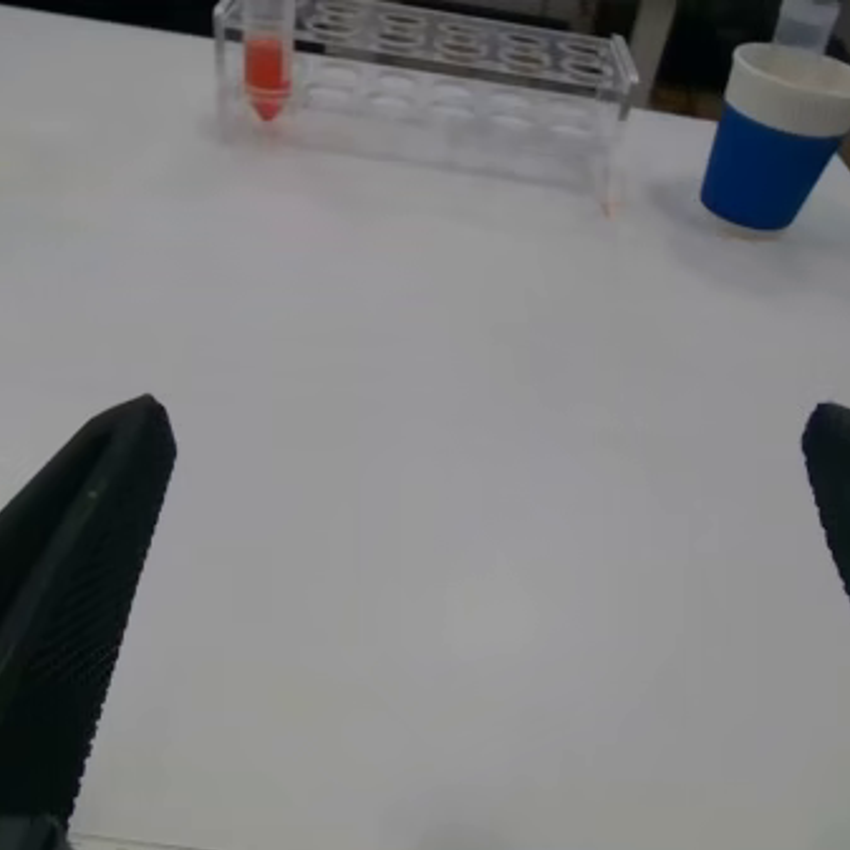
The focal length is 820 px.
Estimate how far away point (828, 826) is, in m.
0.24
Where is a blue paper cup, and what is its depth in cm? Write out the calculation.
Pixel: (795, 92)
Endpoints: (765, 230), (809, 51)
Apparent size = √((809 − 765)² + (230 − 51)²) = 184 px
Actual size ≈ 10.2 cm
Depth = focal length × actual size / apparent size = 820 × 10.2 / 184 = 45.5 cm
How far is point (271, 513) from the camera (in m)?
0.29
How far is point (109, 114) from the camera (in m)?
0.50
